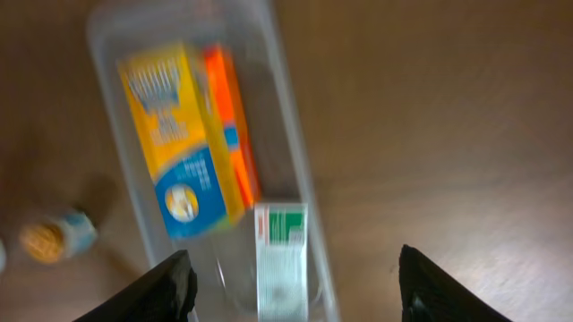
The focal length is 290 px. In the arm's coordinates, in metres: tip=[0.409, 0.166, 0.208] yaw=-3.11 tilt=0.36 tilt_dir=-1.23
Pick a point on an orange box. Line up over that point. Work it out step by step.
Orange box: at (224, 85)
Where the gripper would land: (308, 176)
Offset right in the image ≈ -0.075 m
Offset up in the image ≈ 0.087 m
Image right, in the arm's axes = (cos(yaw), sin(yaw)) = (cos(-3.11), sin(-3.11)) = (-1.000, -0.032)
Image up, in the arm's axes = (-sin(yaw), cos(yaw)) = (0.032, -1.000)
Move = offset right * image right + offset up * image up = -0.075 * (-1.000, -0.032) + 0.087 * (0.032, -1.000) = (0.078, -0.085) m
New position = tip + move = (0.409, 0.166) + (0.078, -0.085) = (0.487, 0.081) m
Length of the move = sqrt(0.078^2 + (-0.085)^2) = 0.115 m
Lined up already (within 0.02 m)? 0.115 >= 0.02, so no
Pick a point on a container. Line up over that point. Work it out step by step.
Container: at (132, 27)
Where the gripper would land: (308, 176)
Offset right in the image ≈ -0.194 m
Offset up in the image ≈ 0.160 m
Image right, in the arm's axes = (cos(yaw), sin(yaw)) = (cos(-3.11), sin(-3.11)) = (-1.000, -0.032)
Image up, in the arm's axes = (-sin(yaw), cos(yaw)) = (0.032, -1.000)
Move = offset right * image right + offset up * image up = -0.194 * (-1.000, -0.032) + 0.160 * (0.032, -1.000) = (0.199, -0.154) m
New position = tip + move = (0.409, 0.166) + (0.199, -0.154) = (0.608, 0.012) m
Length of the move = sqrt(0.199^2 + (-0.154)^2) = 0.252 m
Lined up already (within 0.02 m)? 0.252 >= 0.02, so no
